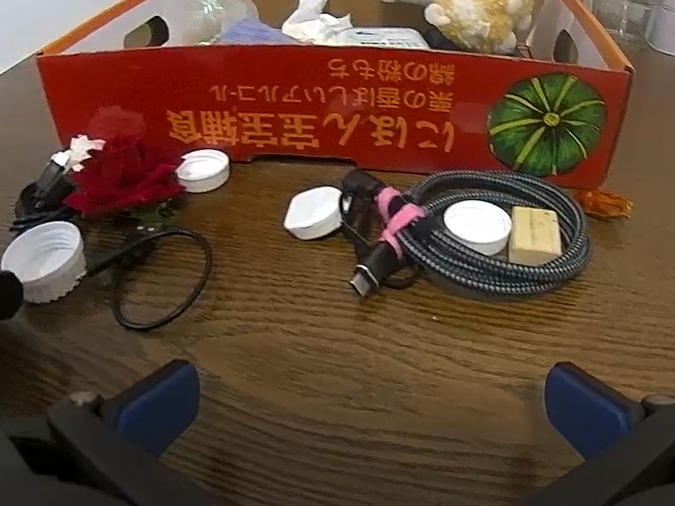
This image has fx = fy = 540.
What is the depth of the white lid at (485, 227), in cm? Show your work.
Actual size ≈ 3.1 cm
Opposite edges: (447, 209), (508, 238)
Size in pixels = √((508 - 447)² + (238 - 209)²) = 68 px
Depth = focal length · actual size / size in pixels = 540 · 3.1 / 68 = 24.6 cm
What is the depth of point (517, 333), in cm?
20.0
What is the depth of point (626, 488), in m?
0.063
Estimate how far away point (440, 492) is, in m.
0.151
